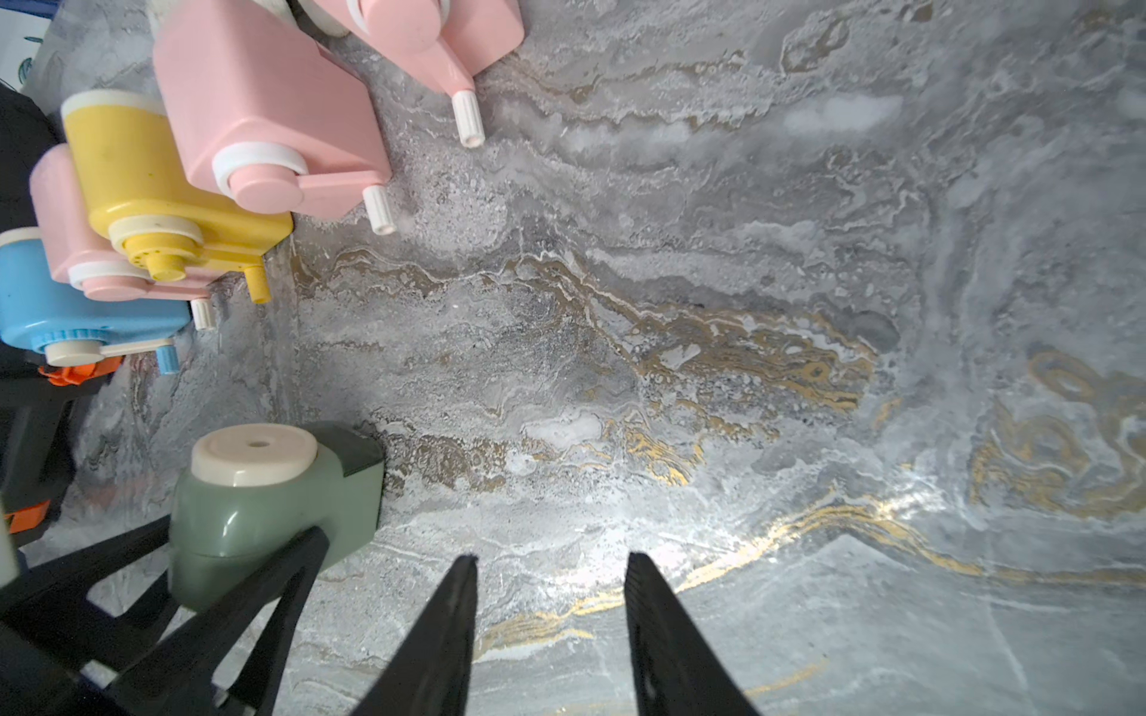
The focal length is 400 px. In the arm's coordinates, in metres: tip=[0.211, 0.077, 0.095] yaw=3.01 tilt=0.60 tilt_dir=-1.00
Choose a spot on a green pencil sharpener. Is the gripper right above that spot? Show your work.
Green pencil sharpener: at (272, 481)
Going straight down, the gripper lands at: (639, 469)
Offset right in the picture ≈ -0.156 m
Offset up in the picture ≈ -0.009 m
Picture right, in the arm's axes = (cos(yaw), sin(yaw)) = (cos(3.01), sin(3.01)) = (-0.991, 0.131)
Picture up, in the arm's axes = (-sin(yaw), cos(yaw)) = (-0.131, -0.991)
Move = offset right × picture right + offset up × picture up = -0.156 × (-0.991, 0.131) + (-0.009) × (-0.131, -0.991) = (0.156, -0.012) m
Goal = tip + move = (0.211, 0.077) + (0.156, -0.012) = (0.367, 0.065) m
Distance to move = √(0.156² + (-0.012)²) = 0.156 m
Lined up (within 0.02 m)? 0.156 ≥ 0.02, so no
